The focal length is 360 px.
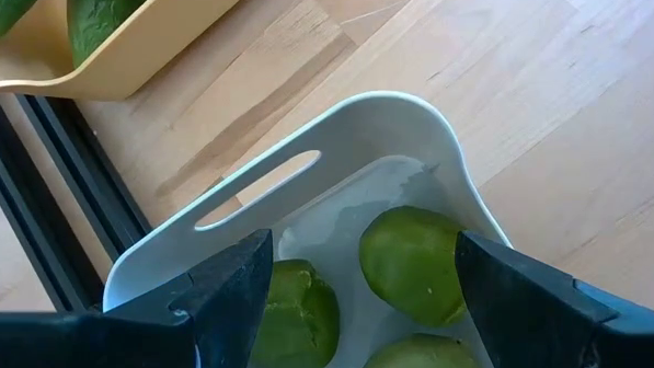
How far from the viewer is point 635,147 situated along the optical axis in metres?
0.156

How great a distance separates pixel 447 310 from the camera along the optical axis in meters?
0.137

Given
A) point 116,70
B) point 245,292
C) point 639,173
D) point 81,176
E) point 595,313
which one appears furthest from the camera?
point 81,176

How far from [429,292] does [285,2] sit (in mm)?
171

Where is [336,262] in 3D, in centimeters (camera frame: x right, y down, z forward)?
(0.5, 4.2, 19.0)

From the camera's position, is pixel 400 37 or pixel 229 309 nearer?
pixel 229 309

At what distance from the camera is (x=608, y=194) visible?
15.9 cm

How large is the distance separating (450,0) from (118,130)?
0.216 metres

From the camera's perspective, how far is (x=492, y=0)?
17.2cm

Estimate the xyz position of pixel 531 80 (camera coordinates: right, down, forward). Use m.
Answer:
(0.096, -0.049, 0.167)

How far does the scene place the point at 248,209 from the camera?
0.153m

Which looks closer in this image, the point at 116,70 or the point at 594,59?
the point at 594,59

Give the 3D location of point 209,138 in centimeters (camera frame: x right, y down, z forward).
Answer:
(-7.1, -2.8, 21.4)

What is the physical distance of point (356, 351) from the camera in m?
0.186

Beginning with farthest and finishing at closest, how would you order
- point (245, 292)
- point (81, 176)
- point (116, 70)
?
point (81, 176)
point (116, 70)
point (245, 292)

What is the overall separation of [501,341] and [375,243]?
0.242 ft

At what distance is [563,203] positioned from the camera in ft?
0.536

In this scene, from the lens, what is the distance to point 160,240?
0.130 meters

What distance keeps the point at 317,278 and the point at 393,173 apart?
2.56 inches

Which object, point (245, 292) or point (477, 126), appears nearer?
point (245, 292)

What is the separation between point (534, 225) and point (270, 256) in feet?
0.423

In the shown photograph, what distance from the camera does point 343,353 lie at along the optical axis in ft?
0.618

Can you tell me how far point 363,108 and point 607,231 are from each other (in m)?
0.130
